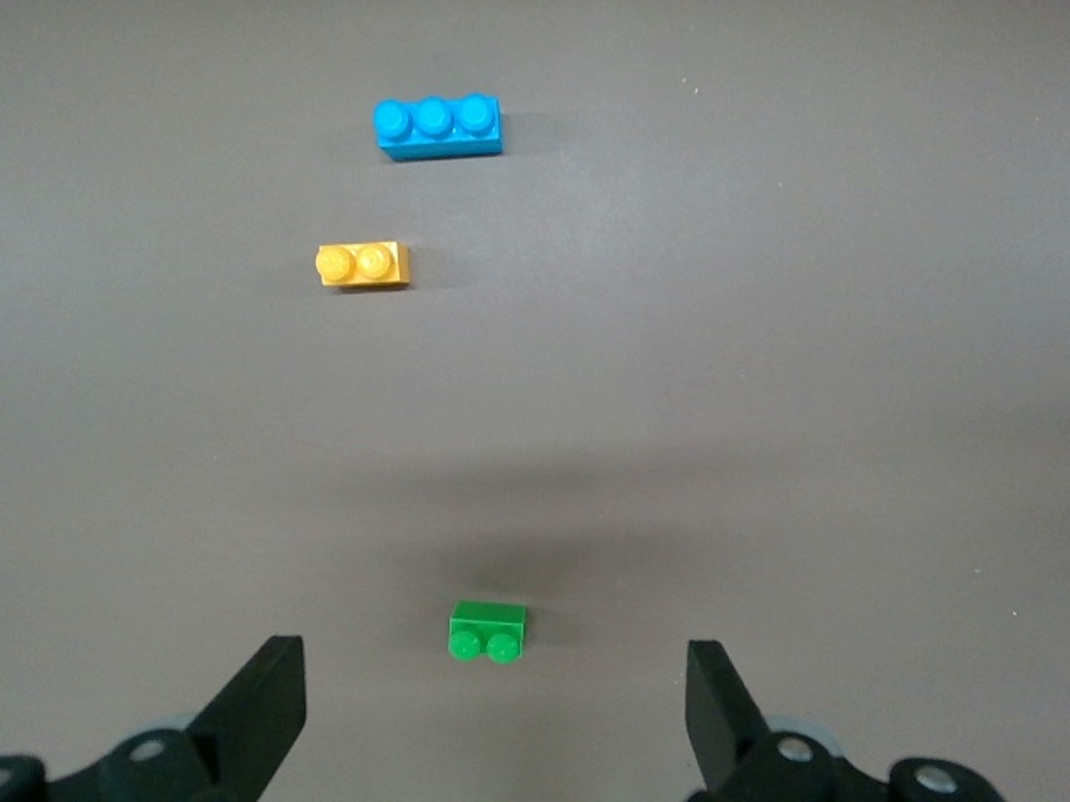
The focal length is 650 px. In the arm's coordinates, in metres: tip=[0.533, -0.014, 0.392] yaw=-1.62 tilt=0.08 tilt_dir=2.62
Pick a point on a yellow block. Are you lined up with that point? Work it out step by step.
Yellow block: pixel (365, 263)
Going straight down, the gripper lands at: (546, 405)
Offset right in the image ~ -0.137 m
Offset up in the image ~ 0.120 m
Image right, in the arm's axes = (cos(yaw), sin(yaw)) = (cos(-1.62), sin(-1.62)) = (-0.049, -0.999)
Image up, in the arm's axes = (-sin(yaw), cos(yaw)) = (0.999, -0.049)
Move = offset right * image right + offset up * image up = -0.137 * (-0.049, -0.999) + 0.120 * (0.999, -0.049) = (0.127, 0.131) m
New position = tip + move = (0.533, -0.014) + (0.127, 0.131) = (0.660, 0.117) m
Length of the move = sqrt(0.127**2 + 0.131**2) = 0.182 m
Lined up (within 0.02 m)? 0.182 >= 0.02, so no
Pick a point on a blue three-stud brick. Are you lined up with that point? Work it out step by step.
Blue three-stud brick: pixel (428, 129)
Going straight down, the gripper lands at: (546, 405)
Offset right in the image ~ -0.084 m
Offset up in the image ~ 0.218 m
Image right, in the arm's axes = (cos(yaw), sin(yaw)) = (cos(-1.62), sin(-1.62)) = (-0.049, -0.999)
Image up, in the arm's axes = (-sin(yaw), cos(yaw)) = (0.999, -0.049)
Move = offset right * image right + offset up * image up = -0.084 * (-0.049, -0.999) + 0.218 * (0.999, -0.049) = (0.222, 0.073) m
New position = tip + move = (0.533, -0.014) + (0.222, 0.073) = (0.755, 0.059) m
Length of the move = sqrt(0.222**2 + 0.073**2) = 0.234 m
Lined up (within 0.02 m)? 0.234 >= 0.02, so no
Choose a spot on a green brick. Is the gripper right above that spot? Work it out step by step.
Green brick: pixel (485, 627)
Going straight down, the gripper lands at: (546, 405)
Offset right in the image ~ -0.053 m
Offset up in the image ~ -0.183 m
Image right, in the arm's axes = (cos(yaw), sin(yaw)) = (cos(-1.62), sin(-1.62)) = (-0.049, -0.999)
Image up, in the arm's axes = (-sin(yaw), cos(yaw)) = (0.999, -0.049)
Move = offset right * image right + offset up * image up = -0.053 * (-0.049, -0.999) + (-0.183) * (0.999, -0.049) = (-0.180, 0.062) m
New position = tip + move = (0.533, -0.014) + (-0.180, 0.062) = (0.353, 0.048) m
Length of the move = sqrt((-0.180)**2 + 0.062**2) = 0.190 m
Lined up (within 0.02 m)? 0.190 >= 0.02, so no
